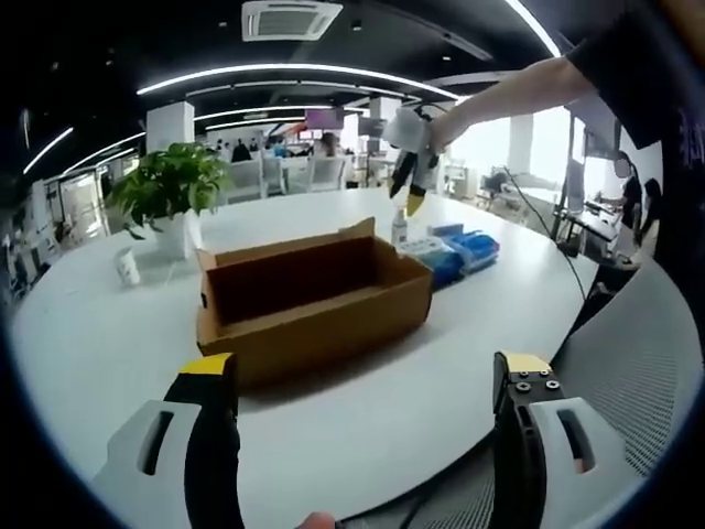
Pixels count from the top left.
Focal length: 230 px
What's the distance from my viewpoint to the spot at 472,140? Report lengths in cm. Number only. 474
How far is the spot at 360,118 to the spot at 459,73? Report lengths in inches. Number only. 102
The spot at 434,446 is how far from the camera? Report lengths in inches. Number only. 6
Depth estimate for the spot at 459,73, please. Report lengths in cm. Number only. 350
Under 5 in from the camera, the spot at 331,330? No.
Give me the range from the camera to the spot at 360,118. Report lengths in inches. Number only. 138
